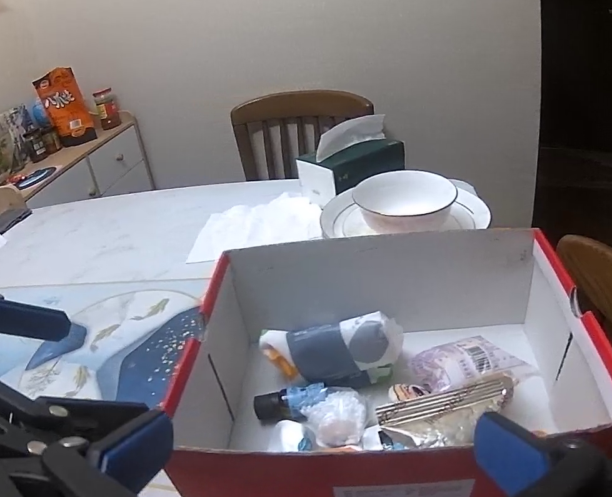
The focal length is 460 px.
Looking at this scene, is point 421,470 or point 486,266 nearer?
point 421,470

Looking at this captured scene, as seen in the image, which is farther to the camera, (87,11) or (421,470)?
(87,11)

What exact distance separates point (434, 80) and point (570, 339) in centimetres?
114.6

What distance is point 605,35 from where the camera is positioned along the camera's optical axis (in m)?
2.29

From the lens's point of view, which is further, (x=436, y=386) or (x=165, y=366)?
(x=165, y=366)

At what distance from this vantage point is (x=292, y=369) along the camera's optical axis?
0.37 meters

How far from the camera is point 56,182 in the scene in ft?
3.67

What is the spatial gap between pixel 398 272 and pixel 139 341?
0.30 metres

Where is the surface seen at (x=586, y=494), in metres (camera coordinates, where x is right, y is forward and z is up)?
(0.051, 0.065, -0.043)

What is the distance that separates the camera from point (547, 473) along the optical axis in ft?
0.23

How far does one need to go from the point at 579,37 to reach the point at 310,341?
297.9cm

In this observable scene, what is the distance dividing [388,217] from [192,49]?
1.16 meters

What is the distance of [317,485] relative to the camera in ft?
0.77

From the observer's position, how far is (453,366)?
0.31 m

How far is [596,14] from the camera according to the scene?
7.345 ft

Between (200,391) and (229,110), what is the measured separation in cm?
127.3

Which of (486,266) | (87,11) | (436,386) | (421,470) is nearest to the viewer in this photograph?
(421,470)

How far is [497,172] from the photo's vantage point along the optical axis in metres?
1.39

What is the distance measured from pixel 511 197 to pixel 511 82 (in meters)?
0.39

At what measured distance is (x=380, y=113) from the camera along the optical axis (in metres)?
1.37

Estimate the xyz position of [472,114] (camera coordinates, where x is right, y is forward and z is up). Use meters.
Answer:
(0.498, 1.314, 0.417)

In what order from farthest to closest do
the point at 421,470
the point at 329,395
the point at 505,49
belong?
the point at 505,49, the point at 329,395, the point at 421,470

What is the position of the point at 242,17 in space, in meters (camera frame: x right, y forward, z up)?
(-0.195, 1.279, 0.701)
